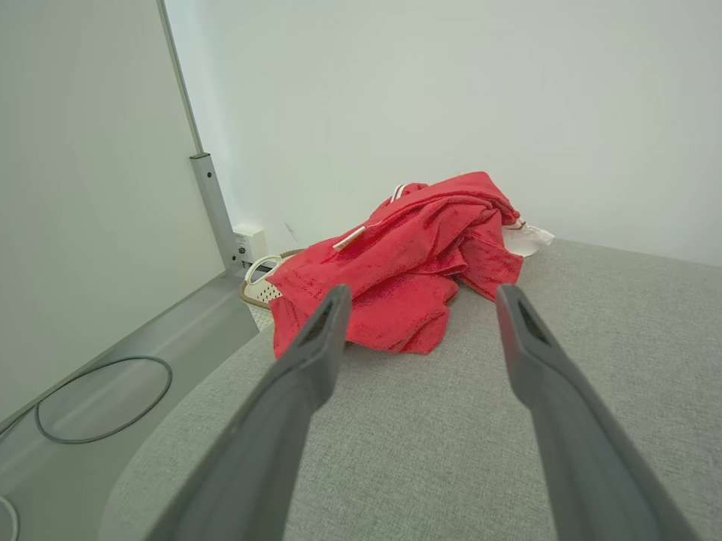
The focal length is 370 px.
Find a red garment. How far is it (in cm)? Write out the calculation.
Location: (426, 241)
Endpoints: (359, 226), (436, 345)
Apparent span = sqrt((436 - 359)^2 + (345 - 226)^2) = 142 px
Actual span ≈ 11.4 cm
Distance = focal length * actual span / apparent span = 370 * 11.4 / 142 = 29.7 cm
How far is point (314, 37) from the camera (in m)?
0.68
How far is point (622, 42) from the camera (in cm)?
49.9
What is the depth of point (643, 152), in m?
0.54
